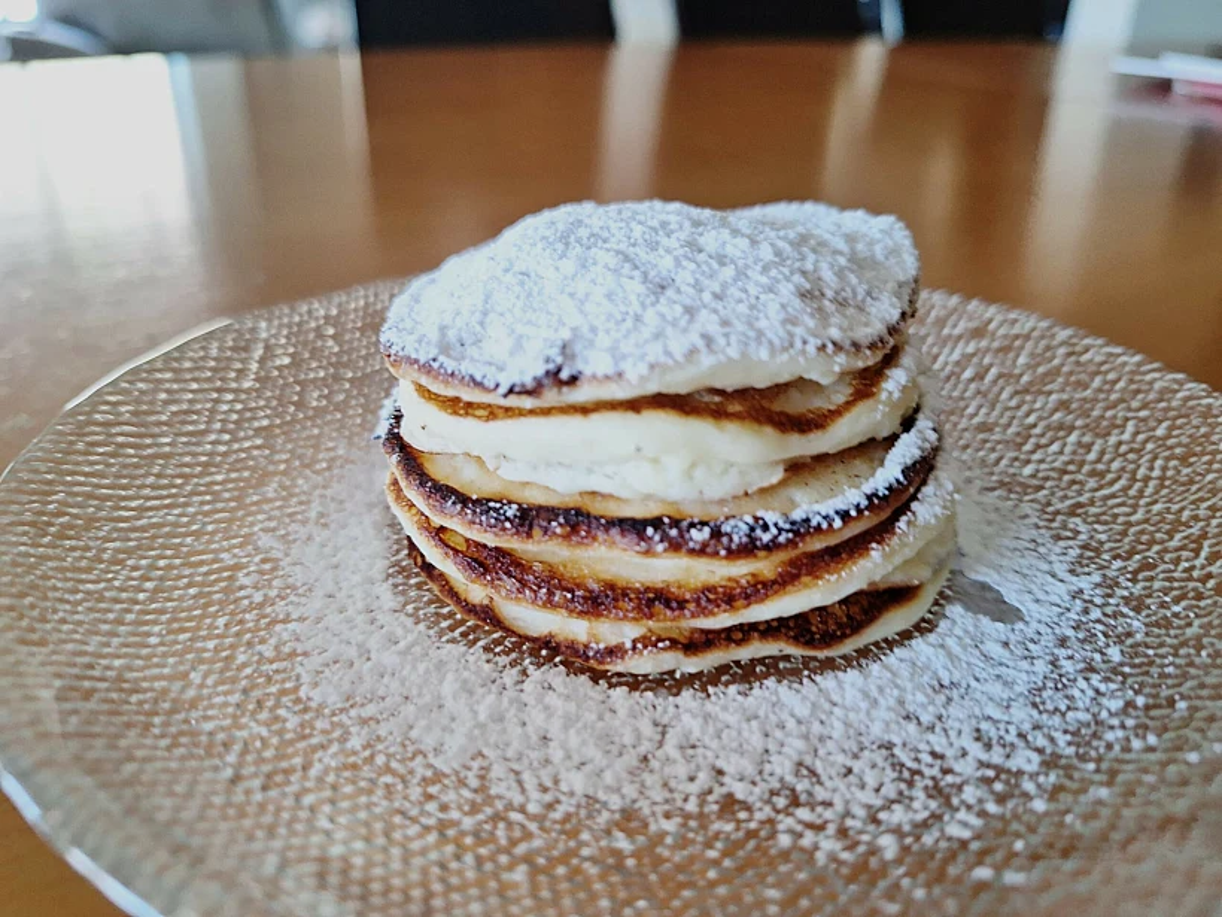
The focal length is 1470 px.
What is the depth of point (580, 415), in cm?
23.6
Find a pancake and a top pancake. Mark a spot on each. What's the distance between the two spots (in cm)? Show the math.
Pancake: at (671, 434), depth ≈ 23.6 cm
Top pancake: at (654, 304), depth ≈ 23.9 cm
Gap across the image ≈ 2.1 cm
Depth gap = 23.9 - 23.6 = 0.3 cm
Straight-line distance = sqrt(gap across the image^2 + depth gap^2) = sqrt(2.1^2 + 0.3^2) = 2.1 cm
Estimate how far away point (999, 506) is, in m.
0.292
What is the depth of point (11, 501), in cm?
26.0
